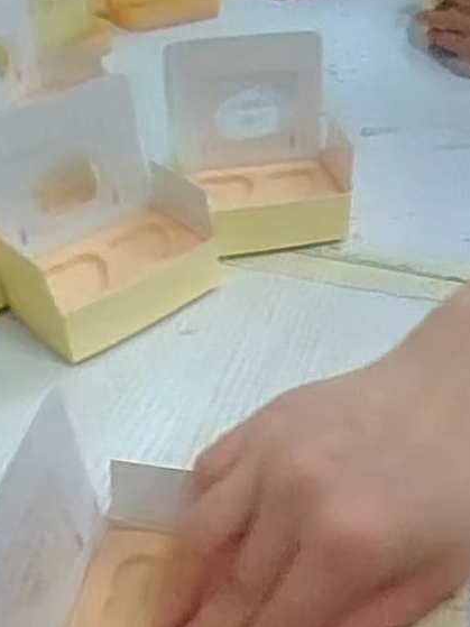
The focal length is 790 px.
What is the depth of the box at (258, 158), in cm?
47.0
